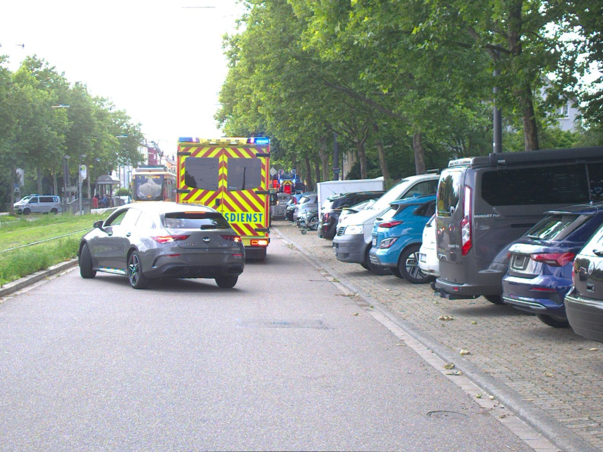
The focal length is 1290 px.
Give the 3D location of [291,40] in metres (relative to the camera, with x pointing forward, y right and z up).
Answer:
(57.99, -0.46, 8.29)

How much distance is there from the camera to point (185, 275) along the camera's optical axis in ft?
69.9

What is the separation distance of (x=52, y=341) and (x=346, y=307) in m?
6.15

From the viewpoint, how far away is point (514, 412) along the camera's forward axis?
956 cm

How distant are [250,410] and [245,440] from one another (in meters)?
1.07

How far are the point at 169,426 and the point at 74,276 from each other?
1563 cm

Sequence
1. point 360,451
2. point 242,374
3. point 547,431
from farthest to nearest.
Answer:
1. point 242,374
2. point 547,431
3. point 360,451

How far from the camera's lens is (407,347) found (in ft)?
44.9

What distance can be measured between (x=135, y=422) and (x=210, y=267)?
473 inches

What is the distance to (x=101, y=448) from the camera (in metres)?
7.85

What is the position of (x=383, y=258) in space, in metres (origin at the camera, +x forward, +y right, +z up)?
(23.30, 1.48, -0.59)

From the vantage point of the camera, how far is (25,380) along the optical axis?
10715mm

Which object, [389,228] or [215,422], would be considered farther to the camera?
[389,228]

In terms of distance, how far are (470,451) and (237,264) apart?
13205 millimetres

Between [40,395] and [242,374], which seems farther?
[242,374]

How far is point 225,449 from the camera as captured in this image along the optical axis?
8.07 metres

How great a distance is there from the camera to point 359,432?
8648 mm

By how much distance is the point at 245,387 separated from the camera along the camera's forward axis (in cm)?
1069

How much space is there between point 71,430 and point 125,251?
553 inches

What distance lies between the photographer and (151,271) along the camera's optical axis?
2122 cm

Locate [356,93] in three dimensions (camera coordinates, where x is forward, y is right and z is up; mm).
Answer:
(60328, 2566, 6169)

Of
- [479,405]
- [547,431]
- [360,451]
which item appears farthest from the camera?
[479,405]

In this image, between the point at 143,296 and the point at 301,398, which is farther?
the point at 143,296
